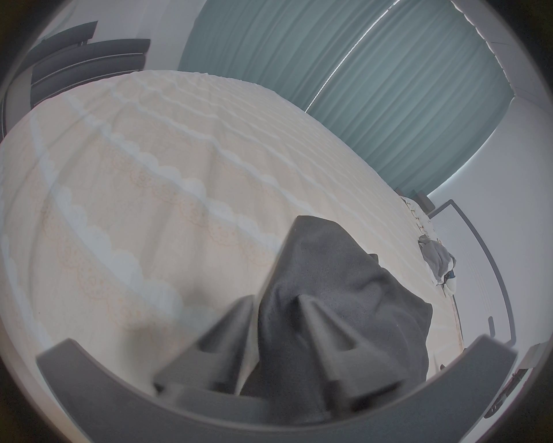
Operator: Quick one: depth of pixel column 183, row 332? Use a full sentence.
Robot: The depth of pixel column 183, row 332 is 6.2 centimetres.
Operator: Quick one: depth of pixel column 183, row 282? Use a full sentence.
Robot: The depth of pixel column 183, row 282 is 7.7 centimetres.
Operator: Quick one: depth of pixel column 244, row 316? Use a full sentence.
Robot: The depth of pixel column 244, row 316 is 7.8 centimetres.
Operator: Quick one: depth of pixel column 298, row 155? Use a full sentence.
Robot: The depth of pixel column 298, row 155 is 28.0 centimetres.
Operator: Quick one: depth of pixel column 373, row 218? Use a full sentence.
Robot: The depth of pixel column 373, row 218 is 32.1 centimetres.
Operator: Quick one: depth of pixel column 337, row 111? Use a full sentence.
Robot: The depth of pixel column 337, row 111 is 114.6 centimetres.
